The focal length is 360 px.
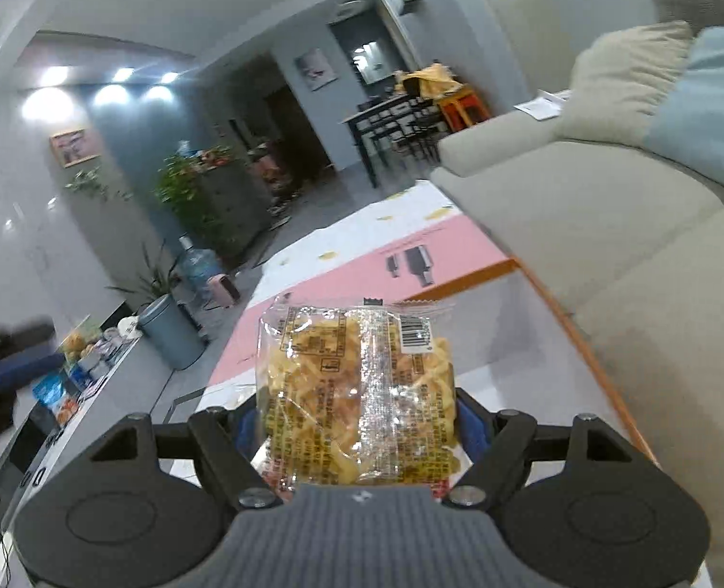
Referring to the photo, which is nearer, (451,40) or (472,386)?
(472,386)

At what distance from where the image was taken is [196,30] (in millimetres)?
2899

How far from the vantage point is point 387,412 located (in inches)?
4.23

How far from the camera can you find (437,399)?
0.110m

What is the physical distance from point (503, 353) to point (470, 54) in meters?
2.826

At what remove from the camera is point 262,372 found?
11.5 cm

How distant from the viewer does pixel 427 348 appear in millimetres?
121

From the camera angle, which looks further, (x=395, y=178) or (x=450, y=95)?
(x=395, y=178)

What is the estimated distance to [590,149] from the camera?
687 mm

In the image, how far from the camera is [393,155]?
4.612 meters

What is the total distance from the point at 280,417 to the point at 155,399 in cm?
204.5

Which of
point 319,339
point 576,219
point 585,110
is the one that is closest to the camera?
point 319,339

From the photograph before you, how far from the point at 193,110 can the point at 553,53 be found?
4053mm

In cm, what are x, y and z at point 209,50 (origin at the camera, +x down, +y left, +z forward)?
(-316.5, 195.1, 352.6)

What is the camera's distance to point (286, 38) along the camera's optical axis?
4252mm

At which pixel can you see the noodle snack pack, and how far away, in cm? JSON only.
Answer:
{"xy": [355, 388], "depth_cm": 11.2}

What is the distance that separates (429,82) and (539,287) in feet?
10.220

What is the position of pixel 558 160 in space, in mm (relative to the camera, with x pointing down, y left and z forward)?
(-329, -474, 733)
